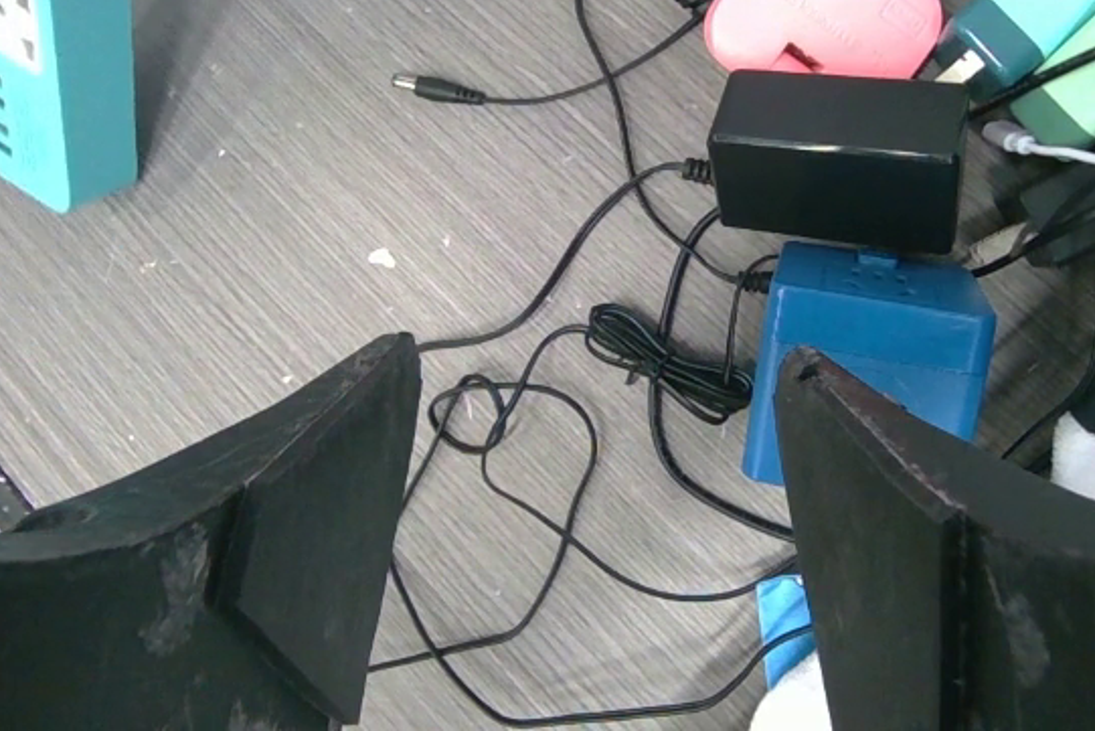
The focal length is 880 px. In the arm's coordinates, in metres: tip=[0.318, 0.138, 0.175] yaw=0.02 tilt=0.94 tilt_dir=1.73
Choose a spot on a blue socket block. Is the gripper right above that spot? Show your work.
Blue socket block: at (875, 335)
Going straight down, the gripper lands at: (691, 330)
Offset right in the picture ≈ 0.056 m
Offset up in the picture ≈ 0.001 m
Picture right, in the arm's axes = (cos(yaw), sin(yaw)) = (cos(0.02), sin(0.02)) = (1.000, 0.020)
Picture up, in the arm's axes = (-sin(yaw), cos(yaw)) = (-0.020, 1.000)
Move = offset right · picture right + offset up · picture up = 0.056 · (1.000, 0.020) + 0.001 · (-0.020, 1.000) = (0.056, 0.002) m
Goal = tip + move = (0.318, 0.138) + (0.056, 0.002) = (0.374, 0.140) m
Distance to move = √(0.056² + 0.002²) = 0.056 m
Lined up (within 0.02 m)? 0.056 ≥ 0.02, so no
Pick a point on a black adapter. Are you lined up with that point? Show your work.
Black adapter: at (836, 160)
Going straight down, the gripper lands at: (691, 330)
Offset right in the picture ≈ 0.047 m
Offset up in the picture ≈ 0.049 m
Picture right, in the arm's axes = (cos(yaw), sin(yaw)) = (cos(0.02), sin(0.02)) = (1.000, 0.020)
Picture up, in the arm's axes = (-sin(yaw), cos(yaw)) = (-0.020, 1.000)
Move = offset right · picture right + offset up · picture up = 0.047 · (1.000, 0.020) + 0.049 · (-0.020, 1.000) = (0.046, 0.050) m
Goal = tip + move = (0.318, 0.138) + (0.046, 0.050) = (0.364, 0.188) m
Distance to move = √(0.046² + 0.050²) = 0.068 m
Lined up (within 0.02 m)? 0.068 ≥ 0.02, so no
